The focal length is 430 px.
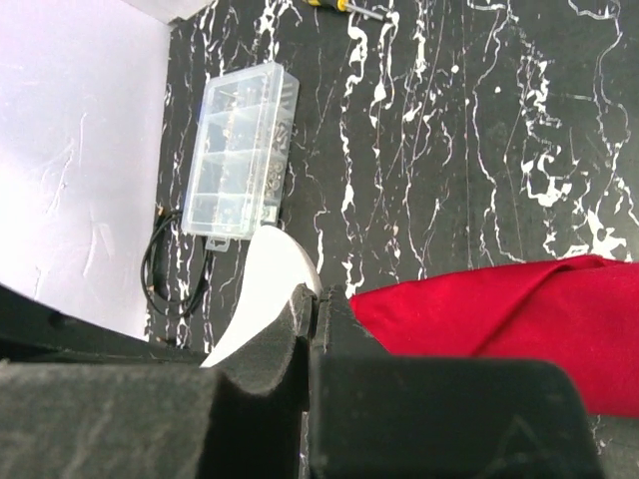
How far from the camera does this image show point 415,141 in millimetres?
399

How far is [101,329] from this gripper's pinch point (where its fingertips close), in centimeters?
9.6

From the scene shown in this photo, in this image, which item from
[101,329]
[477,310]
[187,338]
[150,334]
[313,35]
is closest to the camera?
[101,329]

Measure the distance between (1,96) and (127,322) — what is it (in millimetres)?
341

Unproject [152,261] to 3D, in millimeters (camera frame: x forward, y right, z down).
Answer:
(664, -251, 34)

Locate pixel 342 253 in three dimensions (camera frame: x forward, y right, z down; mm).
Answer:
(435, 24, 15)

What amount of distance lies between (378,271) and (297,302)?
0.288 metres

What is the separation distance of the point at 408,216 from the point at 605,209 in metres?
0.156

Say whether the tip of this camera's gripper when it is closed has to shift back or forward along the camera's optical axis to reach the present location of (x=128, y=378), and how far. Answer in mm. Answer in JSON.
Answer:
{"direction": "back", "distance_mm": 116}

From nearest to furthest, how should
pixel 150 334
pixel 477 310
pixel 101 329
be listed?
1. pixel 101 329
2. pixel 477 310
3. pixel 150 334

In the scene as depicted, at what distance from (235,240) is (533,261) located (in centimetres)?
35.7

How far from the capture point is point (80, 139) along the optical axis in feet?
2.087

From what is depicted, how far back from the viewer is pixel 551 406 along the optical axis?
0.101 ft

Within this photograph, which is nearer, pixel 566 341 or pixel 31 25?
pixel 566 341

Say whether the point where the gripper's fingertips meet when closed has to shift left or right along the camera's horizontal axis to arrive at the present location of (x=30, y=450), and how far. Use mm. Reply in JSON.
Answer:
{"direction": "left", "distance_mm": 20}

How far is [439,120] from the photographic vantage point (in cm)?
38.5

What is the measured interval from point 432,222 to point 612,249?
0.138 m

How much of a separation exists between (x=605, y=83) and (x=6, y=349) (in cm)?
37.9

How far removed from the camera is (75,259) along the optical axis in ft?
2.002

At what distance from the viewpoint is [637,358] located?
0.241 m

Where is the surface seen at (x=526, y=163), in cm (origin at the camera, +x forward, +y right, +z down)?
(32.9, 16.2, -6.0)

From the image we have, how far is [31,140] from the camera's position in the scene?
0.590 metres

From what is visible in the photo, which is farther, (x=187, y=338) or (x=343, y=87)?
(x=187, y=338)

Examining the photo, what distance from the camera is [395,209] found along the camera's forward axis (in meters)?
0.402

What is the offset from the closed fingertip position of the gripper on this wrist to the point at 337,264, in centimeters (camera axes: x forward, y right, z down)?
(28.8, 1.9, 0.7)

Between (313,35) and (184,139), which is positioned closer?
(313,35)

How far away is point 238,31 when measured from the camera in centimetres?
61.7
